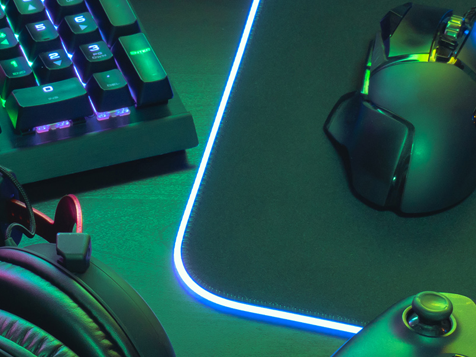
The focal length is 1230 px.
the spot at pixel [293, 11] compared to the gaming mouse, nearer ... the gaming mouse
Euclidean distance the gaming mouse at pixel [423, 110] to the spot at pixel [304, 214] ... 7.5 centimeters
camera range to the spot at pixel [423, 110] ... 58.2 centimeters
